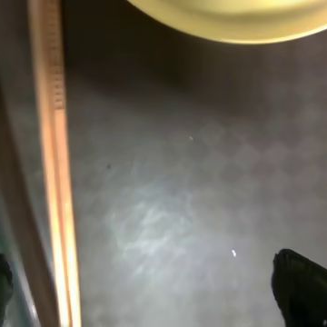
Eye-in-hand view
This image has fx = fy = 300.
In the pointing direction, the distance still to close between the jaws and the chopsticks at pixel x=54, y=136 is 0.076 metres.
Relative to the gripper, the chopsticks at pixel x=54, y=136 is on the left.
